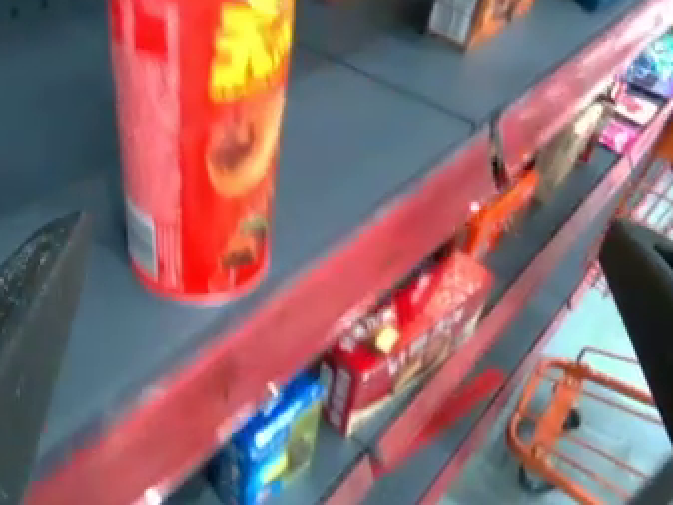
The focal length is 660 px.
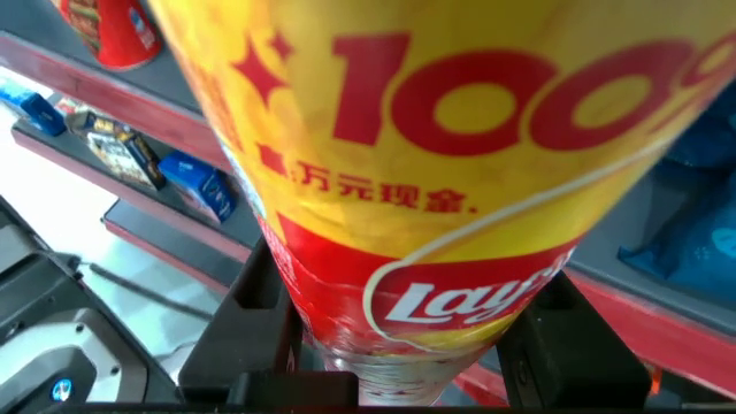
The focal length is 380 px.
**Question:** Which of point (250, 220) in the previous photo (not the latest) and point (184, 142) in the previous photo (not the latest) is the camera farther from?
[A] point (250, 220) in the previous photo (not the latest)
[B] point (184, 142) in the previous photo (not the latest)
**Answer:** A

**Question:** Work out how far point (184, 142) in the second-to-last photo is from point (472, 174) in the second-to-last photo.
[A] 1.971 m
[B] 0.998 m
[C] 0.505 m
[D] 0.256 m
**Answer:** D

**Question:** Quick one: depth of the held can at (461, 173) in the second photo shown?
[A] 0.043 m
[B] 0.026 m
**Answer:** A

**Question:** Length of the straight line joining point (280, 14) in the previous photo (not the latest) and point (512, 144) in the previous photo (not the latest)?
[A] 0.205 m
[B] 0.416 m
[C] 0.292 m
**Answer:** C

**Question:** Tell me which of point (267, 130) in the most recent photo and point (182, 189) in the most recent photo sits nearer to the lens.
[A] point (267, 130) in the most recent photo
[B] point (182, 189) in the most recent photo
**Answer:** A

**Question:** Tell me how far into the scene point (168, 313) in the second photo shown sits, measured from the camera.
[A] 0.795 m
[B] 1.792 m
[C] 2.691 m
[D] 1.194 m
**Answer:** D

